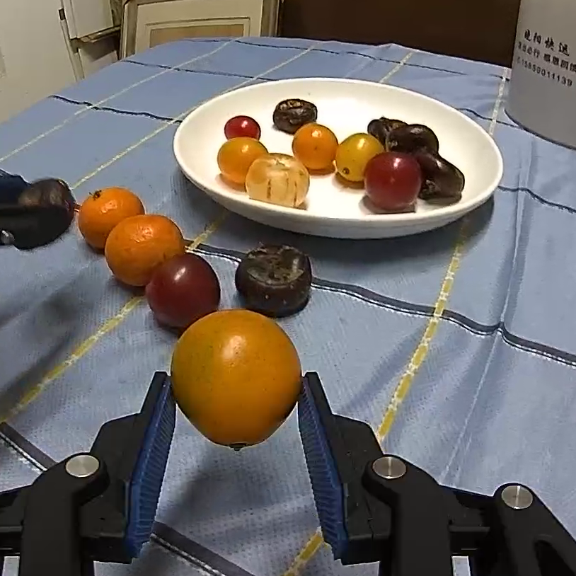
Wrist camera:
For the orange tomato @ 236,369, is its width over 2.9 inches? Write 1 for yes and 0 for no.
0
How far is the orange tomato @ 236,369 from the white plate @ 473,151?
12.1 inches.
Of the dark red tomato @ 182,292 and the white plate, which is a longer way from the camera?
The white plate.
